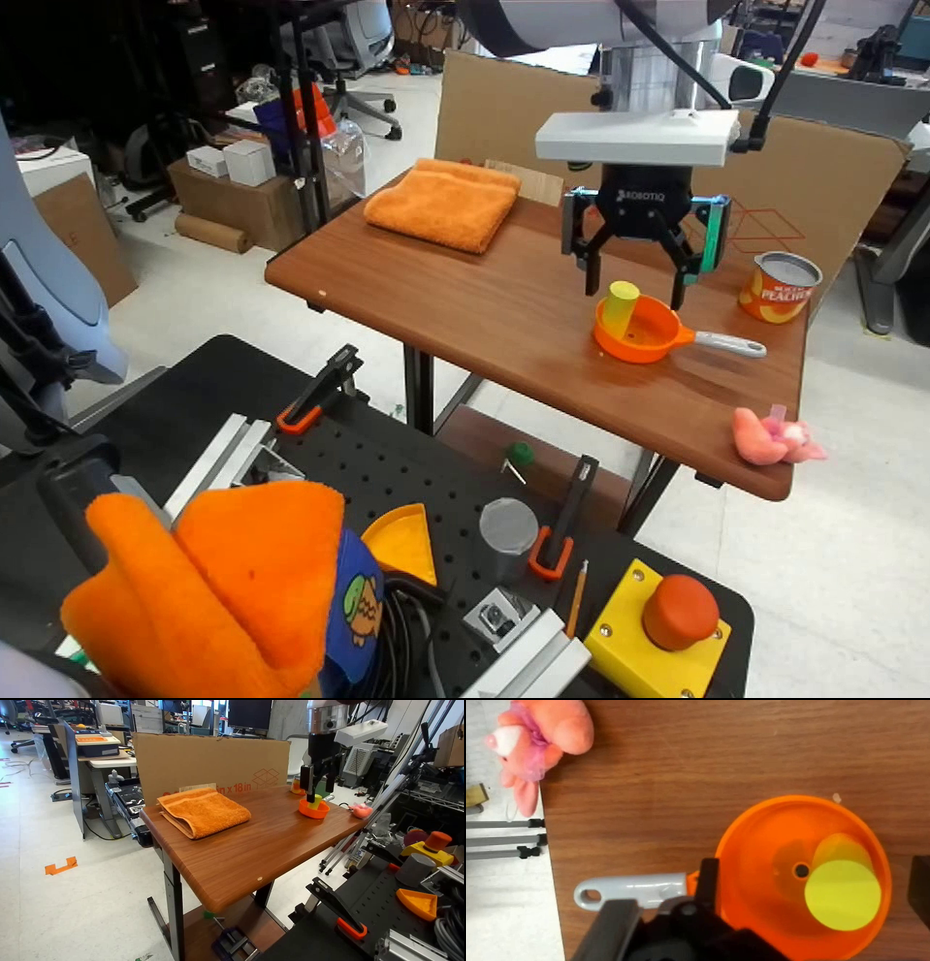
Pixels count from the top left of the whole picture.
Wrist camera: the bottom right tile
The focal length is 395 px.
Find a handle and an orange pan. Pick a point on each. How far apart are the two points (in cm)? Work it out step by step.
Handle: at (644, 890), depth ≈ 22.3 cm
Orange pan: at (758, 870), depth ≈ 22.6 cm
Offset in the image plane ≈ 6.5 cm
Depth offset = 22.6 - 22.3 = 0.3 cm
Distance = √(offset in the image plane² + depth offset²) = √(6.5² + 0.3²) = 6.5 cm
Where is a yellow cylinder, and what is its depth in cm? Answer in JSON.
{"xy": [842, 895], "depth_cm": 16.1}
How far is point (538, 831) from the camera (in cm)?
115.2
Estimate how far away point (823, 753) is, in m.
0.22
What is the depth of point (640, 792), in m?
0.25
